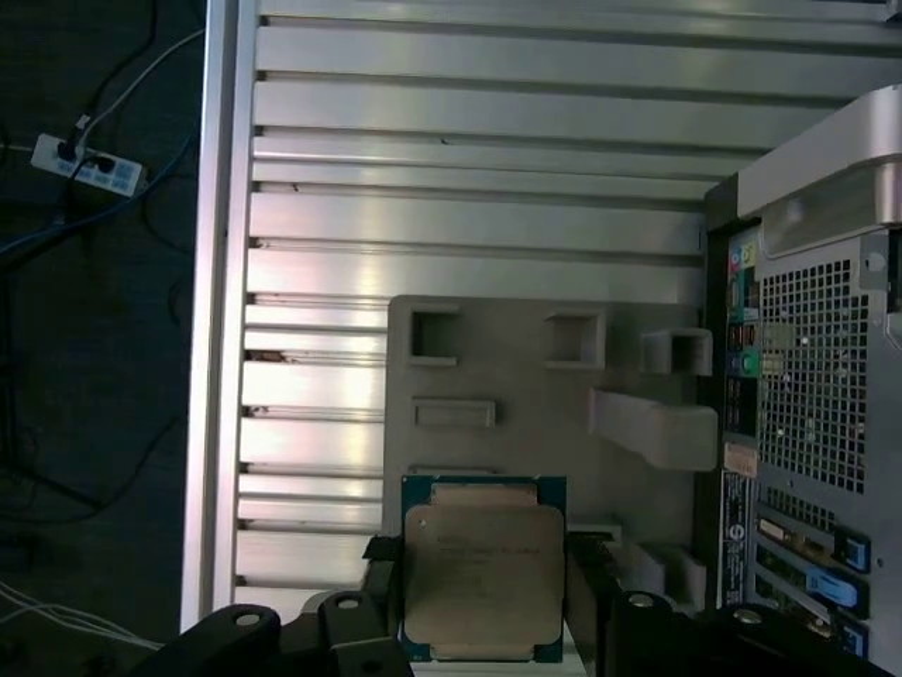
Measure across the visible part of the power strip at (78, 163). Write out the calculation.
Real size ≈ 23.3 cm
Endpoints: (33, 149), (141, 183)
Apparent size = √((141 − 33)² + (183 − 149)²) = 113 px
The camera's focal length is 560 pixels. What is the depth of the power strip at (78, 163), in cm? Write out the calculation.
Depth = focal length × real size ÷ apparent size = 560 × 23.3 ÷ 113 = 115.5 cm
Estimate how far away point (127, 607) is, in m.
1.180
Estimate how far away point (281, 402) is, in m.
0.389
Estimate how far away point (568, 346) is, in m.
0.384
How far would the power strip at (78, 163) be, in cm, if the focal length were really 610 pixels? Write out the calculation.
Depth = focal length × real size ÷ apparent size = 610 × 23.3 ÷ 113 = 125.8 cm
